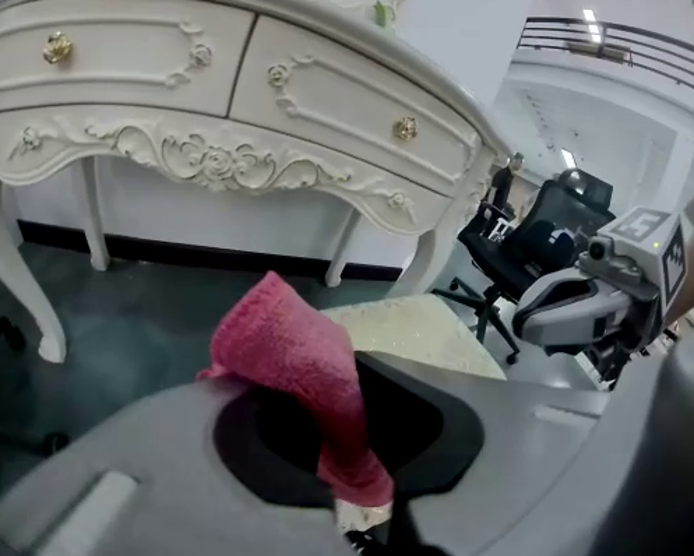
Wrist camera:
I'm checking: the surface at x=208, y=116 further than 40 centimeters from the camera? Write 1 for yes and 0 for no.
0

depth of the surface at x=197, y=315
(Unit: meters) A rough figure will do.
0.63 meters

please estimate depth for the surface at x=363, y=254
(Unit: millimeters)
1036 millimeters

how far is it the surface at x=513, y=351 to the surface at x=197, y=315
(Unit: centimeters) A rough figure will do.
170 centimeters

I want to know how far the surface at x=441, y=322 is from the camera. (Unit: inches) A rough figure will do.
14 inches

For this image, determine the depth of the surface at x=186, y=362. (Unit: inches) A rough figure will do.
20 inches

